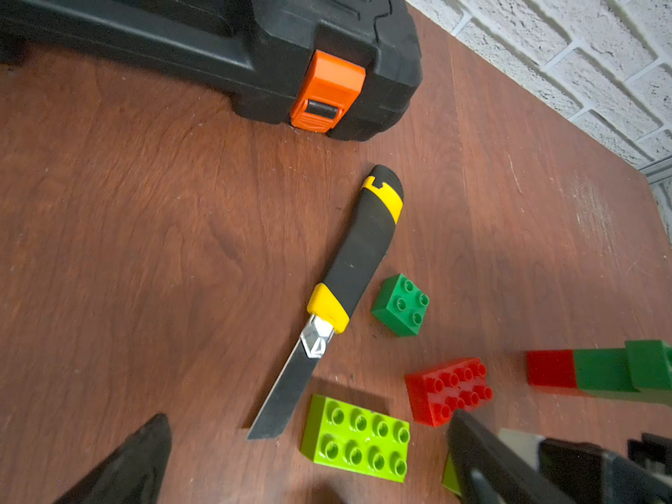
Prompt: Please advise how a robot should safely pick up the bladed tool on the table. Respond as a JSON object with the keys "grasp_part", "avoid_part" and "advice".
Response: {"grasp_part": "black and yellow handle", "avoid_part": "exposed metal blade", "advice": "Grip the handle firmly across its width and keep the blade pointed away from people and from the gripper."}

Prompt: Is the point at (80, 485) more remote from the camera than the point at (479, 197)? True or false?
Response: False

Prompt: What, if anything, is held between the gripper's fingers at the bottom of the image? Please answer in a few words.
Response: Nothing appears to be held.

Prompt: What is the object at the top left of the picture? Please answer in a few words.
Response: A black plastic case with an orange latch.

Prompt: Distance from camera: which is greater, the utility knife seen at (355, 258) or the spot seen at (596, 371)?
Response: spot seen at (596, 371)

